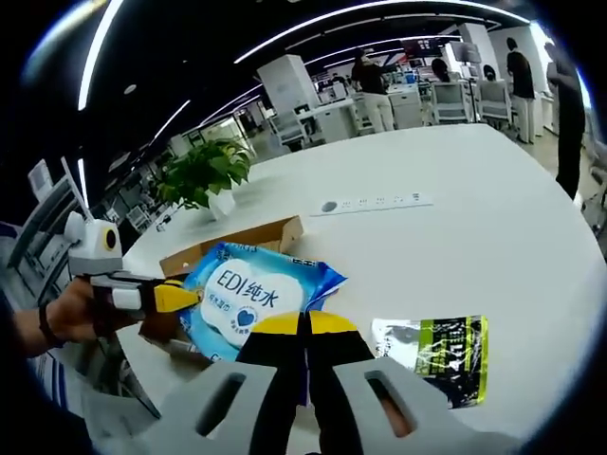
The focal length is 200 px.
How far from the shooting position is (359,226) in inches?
15.61

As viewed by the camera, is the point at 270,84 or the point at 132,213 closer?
the point at 132,213

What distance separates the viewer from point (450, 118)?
1.643 m

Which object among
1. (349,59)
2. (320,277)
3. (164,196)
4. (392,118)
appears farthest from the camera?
(349,59)

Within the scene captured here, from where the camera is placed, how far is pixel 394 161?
1.821 feet

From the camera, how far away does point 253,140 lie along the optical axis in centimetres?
529.6

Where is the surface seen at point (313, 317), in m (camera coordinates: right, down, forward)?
(0.005, 0.051, 0.100)

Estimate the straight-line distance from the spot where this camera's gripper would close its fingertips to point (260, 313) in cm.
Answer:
4.7

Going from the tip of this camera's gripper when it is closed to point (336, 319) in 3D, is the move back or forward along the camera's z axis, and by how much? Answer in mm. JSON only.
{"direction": "back", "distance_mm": 33}

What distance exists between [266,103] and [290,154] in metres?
5.292

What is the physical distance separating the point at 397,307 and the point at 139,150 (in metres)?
7.066

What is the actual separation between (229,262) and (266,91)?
5.886 metres

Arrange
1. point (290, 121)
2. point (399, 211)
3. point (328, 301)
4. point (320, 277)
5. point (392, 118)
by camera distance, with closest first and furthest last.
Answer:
point (320, 277), point (328, 301), point (399, 211), point (392, 118), point (290, 121)

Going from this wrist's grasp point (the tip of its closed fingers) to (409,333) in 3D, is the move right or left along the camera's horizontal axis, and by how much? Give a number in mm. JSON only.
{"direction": "right", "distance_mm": 120}

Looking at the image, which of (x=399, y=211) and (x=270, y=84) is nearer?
(x=399, y=211)

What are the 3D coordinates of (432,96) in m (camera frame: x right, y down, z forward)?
(1.507, -1.508, 1.641)

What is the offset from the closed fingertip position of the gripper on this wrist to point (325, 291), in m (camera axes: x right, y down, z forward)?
(0.003, -0.009, 0.003)

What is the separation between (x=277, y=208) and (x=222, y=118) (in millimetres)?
6293

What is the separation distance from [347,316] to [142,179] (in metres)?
6.746

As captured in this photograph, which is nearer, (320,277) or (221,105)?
(320,277)

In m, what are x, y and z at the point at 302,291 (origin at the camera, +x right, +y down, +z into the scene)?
(-0.002, 0.051, 0.144)

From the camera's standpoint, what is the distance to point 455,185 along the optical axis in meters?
0.363

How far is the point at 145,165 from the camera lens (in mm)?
4574

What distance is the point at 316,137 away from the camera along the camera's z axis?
10.666 ft

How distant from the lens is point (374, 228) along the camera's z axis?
372 mm

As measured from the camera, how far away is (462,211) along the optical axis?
0.301 m

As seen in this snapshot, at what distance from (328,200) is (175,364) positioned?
1.754ft
